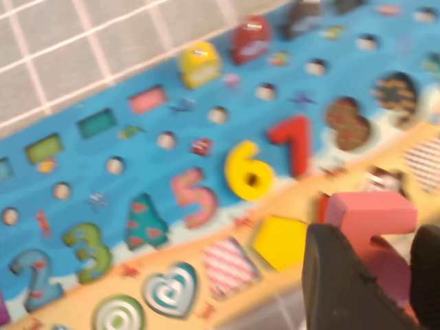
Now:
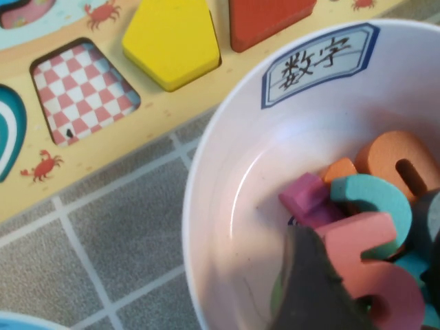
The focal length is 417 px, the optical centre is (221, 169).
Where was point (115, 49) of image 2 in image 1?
[248, 244]
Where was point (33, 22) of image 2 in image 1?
[203, 224]
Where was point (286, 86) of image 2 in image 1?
hidden
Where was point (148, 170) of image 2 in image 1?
[263, 317]
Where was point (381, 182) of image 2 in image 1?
out of view
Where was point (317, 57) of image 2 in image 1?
hidden
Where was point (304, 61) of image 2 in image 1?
hidden
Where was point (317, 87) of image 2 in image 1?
hidden
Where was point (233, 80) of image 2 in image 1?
hidden
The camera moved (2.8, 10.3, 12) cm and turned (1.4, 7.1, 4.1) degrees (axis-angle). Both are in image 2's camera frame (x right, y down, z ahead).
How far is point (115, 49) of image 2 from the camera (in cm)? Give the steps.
Same point in image 1: (248, 244)
Lens distortion: small
Corrected for the turn = (248, 244) rotated by (-1.4, -7.1, -4.1) degrees = (202, 254)
Shift in y = 254 - 49 = 205 px
Pixels from centre = 254 - 169 = 85 px
Depth = (focal length * move down - pixels from centre * move ahead) / shift = (417 * 10.3 - 85 * 12) / 205 = (4295.1 - 1020) / 205 = 3275.1 / 205 = 16.0 cm
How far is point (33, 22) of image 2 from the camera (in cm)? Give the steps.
Same point in image 1: (203, 224)
Lens distortion: small
Corrected for the turn = (203, 224) rotated by (-1.4, -7.1, -4.1) degrees = (155, 238)
Shift in y = 238 - 22 = 216 px
Pixels from centre = 238 - 169 = 69 px
Depth = (focal length * move down - pixels from centre * move ahead) / shift = (417 * 10.3 - 69 * 12) / 216 = (4295.1 - 828) / 216 = 3467.1 / 216 = 16.1 cm
